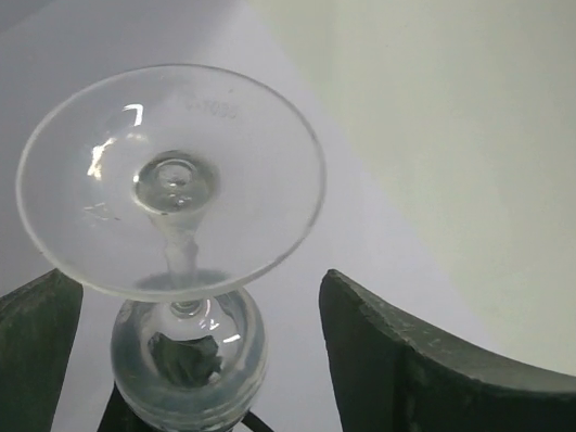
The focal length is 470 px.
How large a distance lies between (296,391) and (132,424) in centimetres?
51.6

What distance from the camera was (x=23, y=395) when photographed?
9.9 cm

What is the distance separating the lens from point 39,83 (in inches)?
26.40

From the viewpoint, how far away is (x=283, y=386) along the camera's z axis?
0.717 metres

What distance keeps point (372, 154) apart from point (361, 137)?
0.038 meters

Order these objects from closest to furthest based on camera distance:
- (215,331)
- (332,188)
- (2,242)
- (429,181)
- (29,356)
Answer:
(29,356) < (215,331) < (2,242) < (332,188) < (429,181)

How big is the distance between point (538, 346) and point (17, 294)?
3.412 feet

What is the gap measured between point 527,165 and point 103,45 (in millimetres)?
824

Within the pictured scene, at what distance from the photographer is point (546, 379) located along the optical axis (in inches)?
3.03

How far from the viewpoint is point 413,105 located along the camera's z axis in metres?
0.932

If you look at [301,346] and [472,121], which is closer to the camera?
[301,346]

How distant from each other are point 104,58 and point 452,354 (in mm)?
737

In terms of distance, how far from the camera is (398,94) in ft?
3.034

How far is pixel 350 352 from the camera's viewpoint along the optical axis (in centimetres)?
11.9

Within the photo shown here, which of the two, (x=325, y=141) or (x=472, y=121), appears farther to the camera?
(x=472, y=121)

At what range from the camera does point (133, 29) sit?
2.332ft

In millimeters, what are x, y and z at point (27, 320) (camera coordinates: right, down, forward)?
(-61, 25, 102)

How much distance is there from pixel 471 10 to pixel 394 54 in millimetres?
194

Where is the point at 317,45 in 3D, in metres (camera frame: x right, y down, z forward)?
(0.050, -0.314, 0.881)

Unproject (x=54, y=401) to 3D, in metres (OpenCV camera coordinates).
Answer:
(-0.064, 0.051, 0.119)

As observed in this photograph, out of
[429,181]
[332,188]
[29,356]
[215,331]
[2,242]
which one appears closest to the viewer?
[29,356]

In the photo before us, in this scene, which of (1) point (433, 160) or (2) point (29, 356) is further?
(1) point (433, 160)

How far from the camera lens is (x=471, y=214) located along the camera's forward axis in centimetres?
95.0
